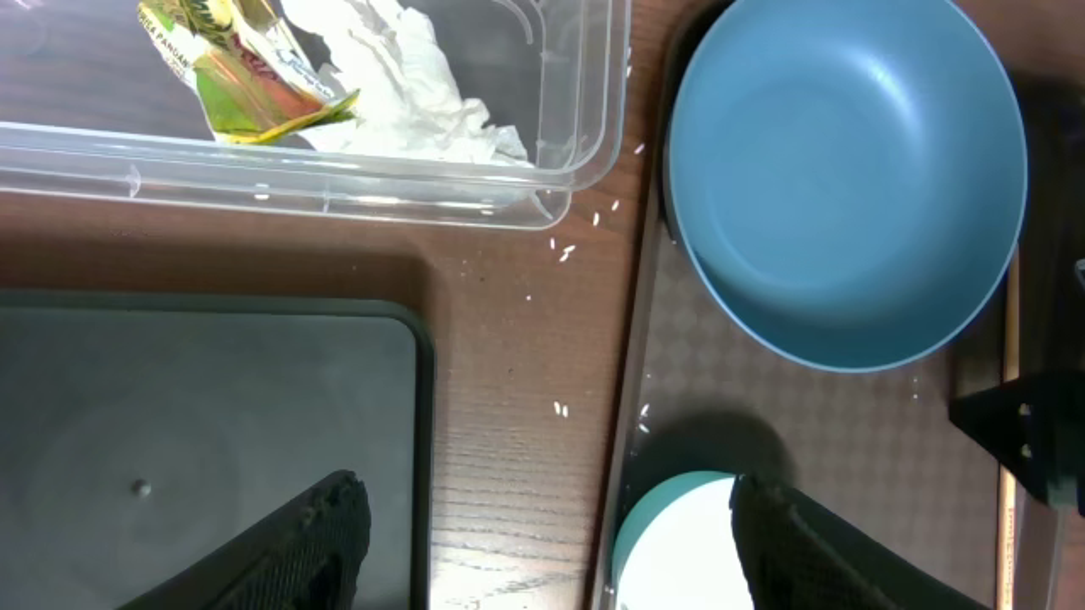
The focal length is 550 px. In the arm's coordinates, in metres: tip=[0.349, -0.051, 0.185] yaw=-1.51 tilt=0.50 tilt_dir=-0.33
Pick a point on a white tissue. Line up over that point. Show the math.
White tissue: pixel (416, 124)
Going straight down, the gripper lands at: (465, 371)
Offset right in the image ≈ -0.026 m
Offset up in the image ≈ 0.107 m
Image right, in the arm's axes = (cos(yaw), sin(yaw)) = (cos(-1.51), sin(-1.51)) = (0.061, -0.998)
Image up, in the arm's axes = (-sin(yaw), cos(yaw)) = (0.998, 0.061)
Move = offset right × image right + offset up × image up = -0.026 × (0.061, -0.998) + 0.107 × (0.998, 0.061) = (0.105, 0.032) m
New position = tip + move = (0.349, -0.051) + (0.105, 0.032) = (0.454, -0.019) m
Length of the move = √(0.105² + 0.032²) = 0.110 m
Lined up before the move (within 0.02 m)? 0.110 ≥ 0.02, so no
